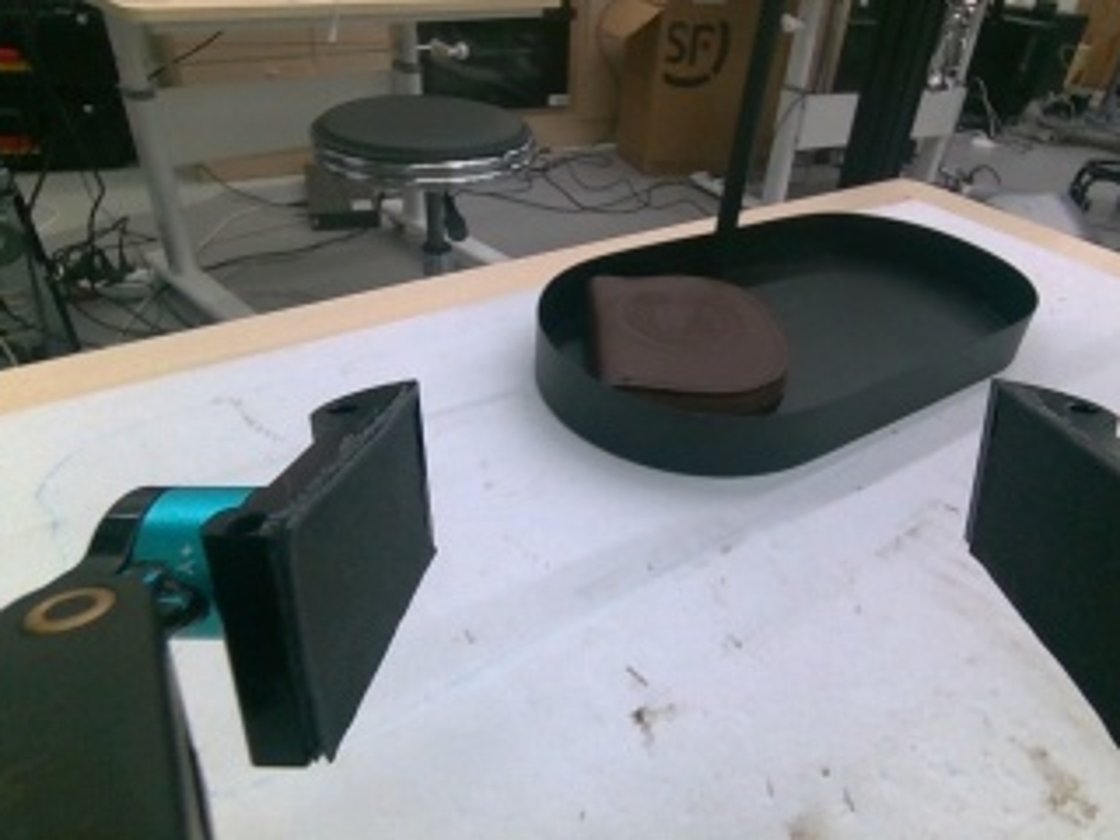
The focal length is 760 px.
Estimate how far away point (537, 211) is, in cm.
225.8
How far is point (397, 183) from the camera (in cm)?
101.9
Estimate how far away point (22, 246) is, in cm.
127.0
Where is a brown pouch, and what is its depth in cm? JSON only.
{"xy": [687, 334], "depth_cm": 33.6}
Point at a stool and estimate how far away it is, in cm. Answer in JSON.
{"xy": [428, 145], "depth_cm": 102.2}
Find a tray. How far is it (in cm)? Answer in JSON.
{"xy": [904, 309], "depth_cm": 45.2}
